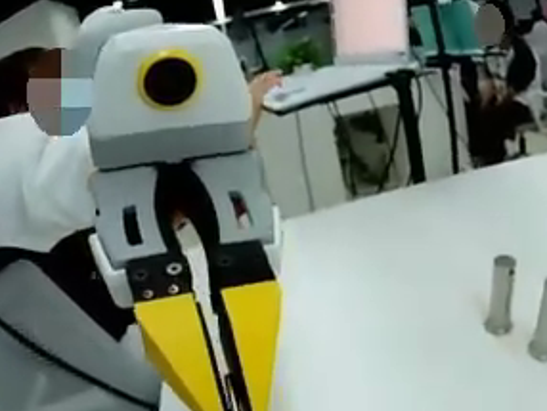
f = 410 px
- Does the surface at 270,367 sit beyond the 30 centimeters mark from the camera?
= No
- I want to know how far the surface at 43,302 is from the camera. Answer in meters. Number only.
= 0.279
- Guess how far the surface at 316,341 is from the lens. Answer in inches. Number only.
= 13.3
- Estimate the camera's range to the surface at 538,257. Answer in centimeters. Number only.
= 36.8
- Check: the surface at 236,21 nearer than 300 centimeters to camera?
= No
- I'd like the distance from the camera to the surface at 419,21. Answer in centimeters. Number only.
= 179.0
